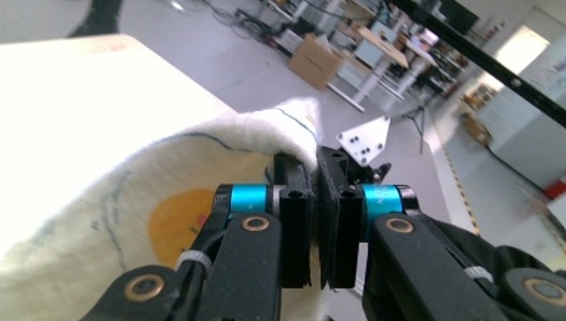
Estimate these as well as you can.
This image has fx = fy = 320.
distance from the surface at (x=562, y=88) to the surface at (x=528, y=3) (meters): 1.13
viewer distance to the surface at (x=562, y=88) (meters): 4.00
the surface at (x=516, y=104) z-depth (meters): 4.26
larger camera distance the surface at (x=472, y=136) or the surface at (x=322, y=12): surface at (x=472, y=136)
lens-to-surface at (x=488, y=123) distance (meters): 4.49
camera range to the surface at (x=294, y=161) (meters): 0.10
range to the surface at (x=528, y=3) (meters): 4.02
